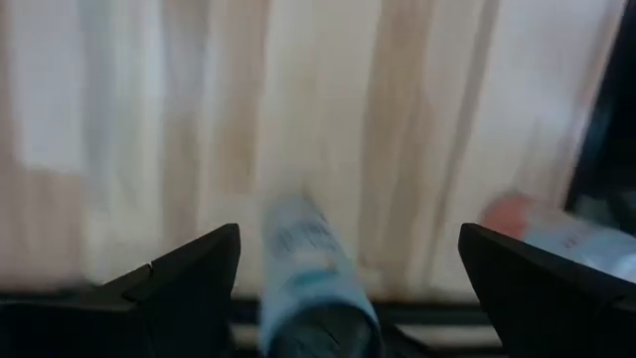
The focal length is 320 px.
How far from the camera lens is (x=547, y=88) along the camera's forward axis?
0.316 meters

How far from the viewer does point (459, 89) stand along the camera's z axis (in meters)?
0.295

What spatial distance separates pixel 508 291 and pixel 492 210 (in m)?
0.283

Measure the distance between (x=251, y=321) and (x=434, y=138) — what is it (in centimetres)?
23.8

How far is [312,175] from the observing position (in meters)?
0.282

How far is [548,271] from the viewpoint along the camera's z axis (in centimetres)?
7.0

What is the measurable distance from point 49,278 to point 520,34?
45.6 cm

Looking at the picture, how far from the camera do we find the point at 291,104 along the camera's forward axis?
0.263 m

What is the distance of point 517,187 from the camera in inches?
13.34

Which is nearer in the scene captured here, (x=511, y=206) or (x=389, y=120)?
(x=389, y=120)

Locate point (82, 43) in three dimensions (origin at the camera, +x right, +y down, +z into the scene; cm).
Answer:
(-16.4, -9.6, 22.0)

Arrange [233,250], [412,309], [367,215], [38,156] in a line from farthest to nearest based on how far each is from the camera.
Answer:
1. [412,309]
2. [367,215]
3. [38,156]
4. [233,250]

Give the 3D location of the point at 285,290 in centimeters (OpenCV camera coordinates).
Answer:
(-1.8, 5.5, 16.3)

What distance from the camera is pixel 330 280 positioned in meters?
0.163

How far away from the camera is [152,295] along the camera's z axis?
0.200 ft

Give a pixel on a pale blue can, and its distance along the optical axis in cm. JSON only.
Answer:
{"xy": [313, 273], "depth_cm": 17.0}

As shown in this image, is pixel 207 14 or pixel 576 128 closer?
pixel 207 14

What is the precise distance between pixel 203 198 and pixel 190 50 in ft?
0.376
